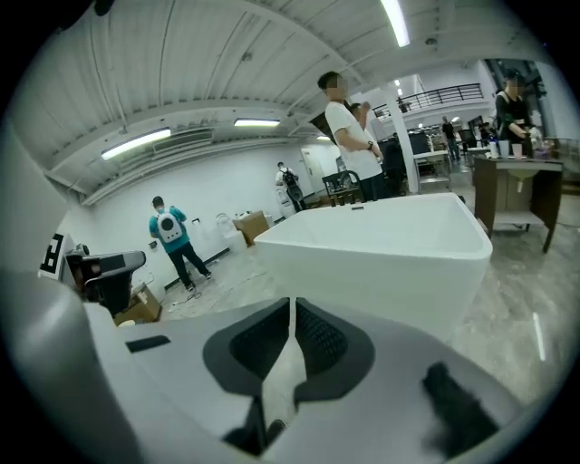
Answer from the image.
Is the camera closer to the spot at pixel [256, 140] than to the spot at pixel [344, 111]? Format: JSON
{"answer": false}
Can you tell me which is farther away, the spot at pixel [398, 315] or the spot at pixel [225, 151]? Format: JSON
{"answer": "spot at pixel [225, 151]"}
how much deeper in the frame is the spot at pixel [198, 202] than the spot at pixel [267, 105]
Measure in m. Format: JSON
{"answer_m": 0.62}
